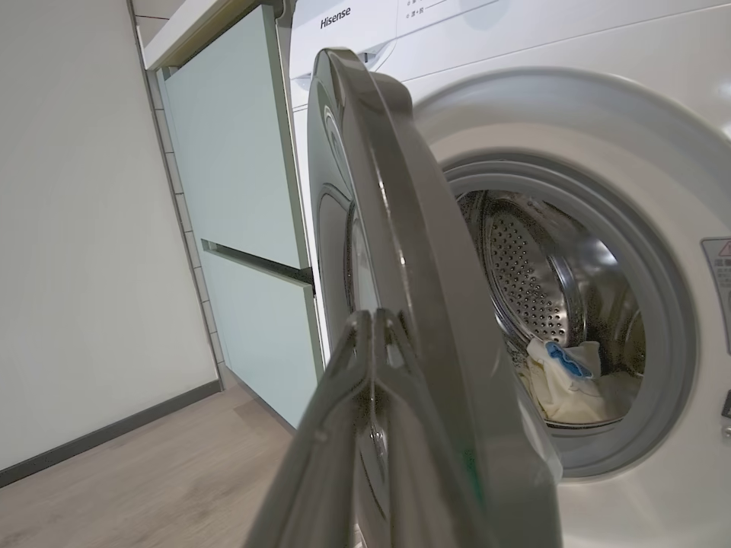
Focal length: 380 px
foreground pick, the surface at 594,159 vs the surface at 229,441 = the surface at 594,159
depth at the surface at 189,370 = 44.3 in
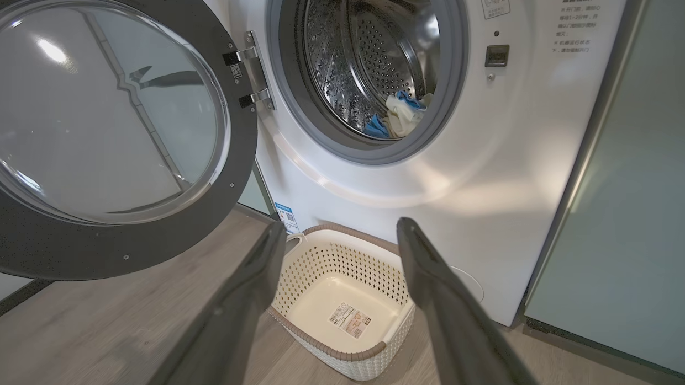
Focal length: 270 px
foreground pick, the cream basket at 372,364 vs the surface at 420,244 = the surface at 420,244
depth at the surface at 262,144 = 24.1 in
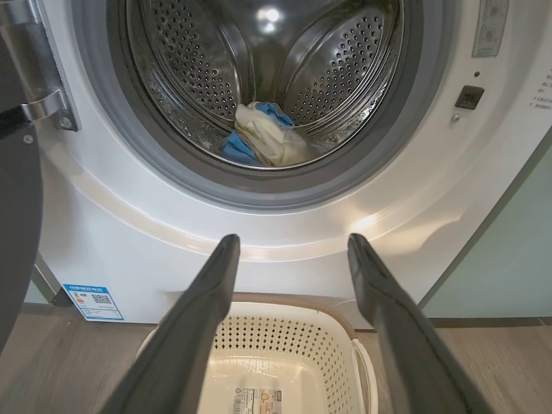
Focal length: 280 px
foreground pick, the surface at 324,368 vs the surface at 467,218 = the surface at 467,218
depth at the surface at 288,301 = 17.7 in
